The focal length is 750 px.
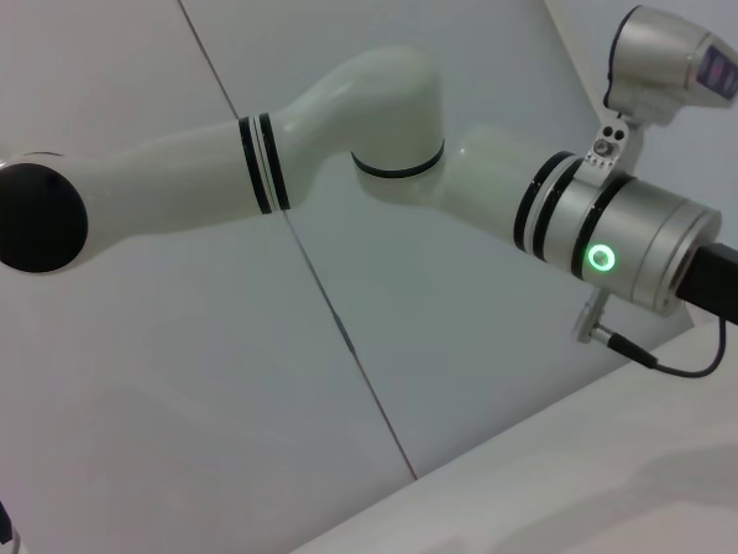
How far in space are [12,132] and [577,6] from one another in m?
0.651

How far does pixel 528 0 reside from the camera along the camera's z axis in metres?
0.923

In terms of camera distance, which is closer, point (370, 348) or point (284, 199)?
point (284, 199)

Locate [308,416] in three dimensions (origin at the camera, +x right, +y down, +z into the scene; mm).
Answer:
(-69, 159, 855)

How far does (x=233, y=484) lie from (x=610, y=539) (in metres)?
0.442

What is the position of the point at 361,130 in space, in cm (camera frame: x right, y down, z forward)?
(-0.5, -9.1, 46.6)

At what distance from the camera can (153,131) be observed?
0.850m

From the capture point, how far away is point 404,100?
45.6 cm

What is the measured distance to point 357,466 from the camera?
858 millimetres

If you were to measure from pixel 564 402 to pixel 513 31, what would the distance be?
1.482ft

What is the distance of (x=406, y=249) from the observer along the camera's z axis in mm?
887

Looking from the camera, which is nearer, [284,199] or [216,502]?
[284,199]

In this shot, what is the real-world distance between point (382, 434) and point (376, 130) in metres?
0.485

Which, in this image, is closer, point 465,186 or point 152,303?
point 465,186

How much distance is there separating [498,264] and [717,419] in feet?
1.061

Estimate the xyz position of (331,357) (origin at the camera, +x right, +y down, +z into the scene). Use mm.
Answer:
(-43, 94, 864)

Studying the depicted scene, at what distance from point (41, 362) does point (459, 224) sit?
19.43 inches

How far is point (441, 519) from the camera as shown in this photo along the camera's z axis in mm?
704

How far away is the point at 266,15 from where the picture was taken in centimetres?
87.7

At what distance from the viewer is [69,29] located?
84.1 centimetres

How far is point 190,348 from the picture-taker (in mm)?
841
